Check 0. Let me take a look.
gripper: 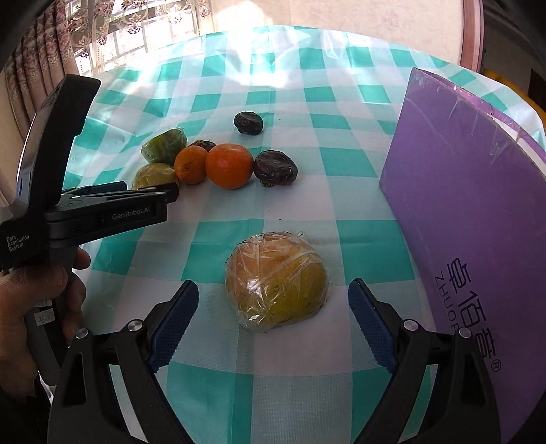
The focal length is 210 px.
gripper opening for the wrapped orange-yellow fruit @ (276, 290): 57 millimeters
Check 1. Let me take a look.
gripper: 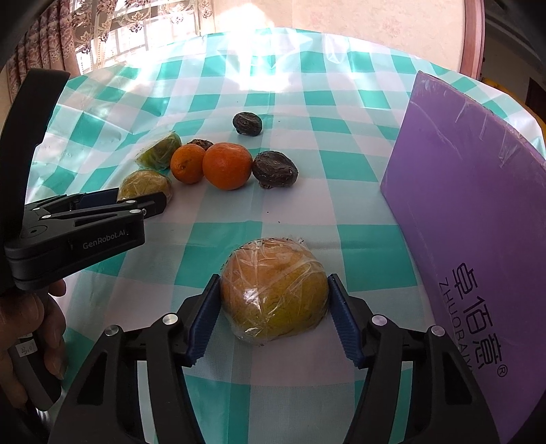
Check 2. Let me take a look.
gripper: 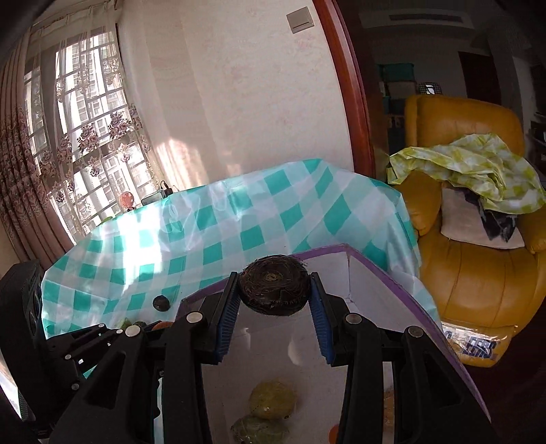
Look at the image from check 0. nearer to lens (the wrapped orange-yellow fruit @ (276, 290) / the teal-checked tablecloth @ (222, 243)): the wrapped orange-yellow fruit
